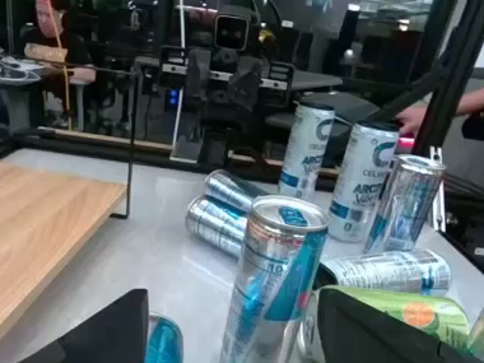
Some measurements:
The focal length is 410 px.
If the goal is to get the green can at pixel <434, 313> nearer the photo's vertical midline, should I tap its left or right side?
right
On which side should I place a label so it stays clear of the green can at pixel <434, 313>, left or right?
left
